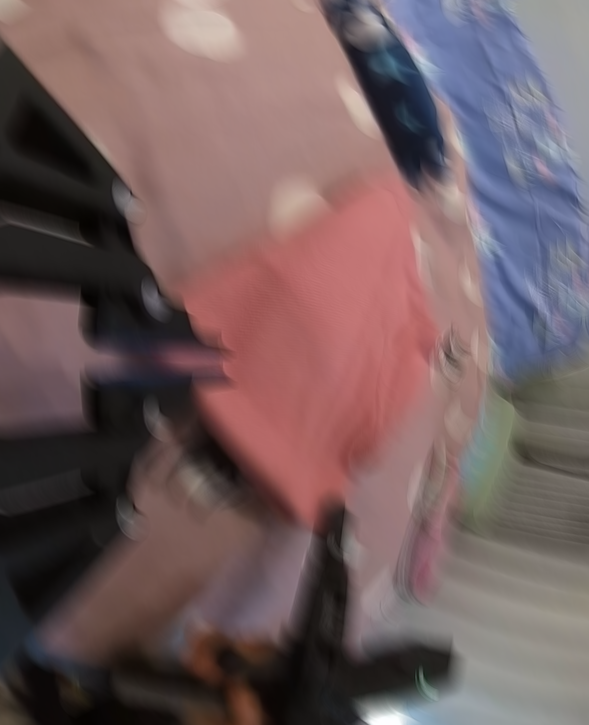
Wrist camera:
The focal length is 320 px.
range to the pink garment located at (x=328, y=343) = 20.4 cm
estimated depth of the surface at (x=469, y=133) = 65.0 cm
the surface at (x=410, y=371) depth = 28.3 cm
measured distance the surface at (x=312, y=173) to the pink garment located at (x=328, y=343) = 14.0 cm
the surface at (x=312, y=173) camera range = 22.3 cm
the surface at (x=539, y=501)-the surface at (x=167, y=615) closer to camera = The surface at (x=167, y=615)
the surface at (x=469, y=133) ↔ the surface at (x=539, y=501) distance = 126.8 cm
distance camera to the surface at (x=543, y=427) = 107.1 cm
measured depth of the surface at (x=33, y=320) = 11.2 cm
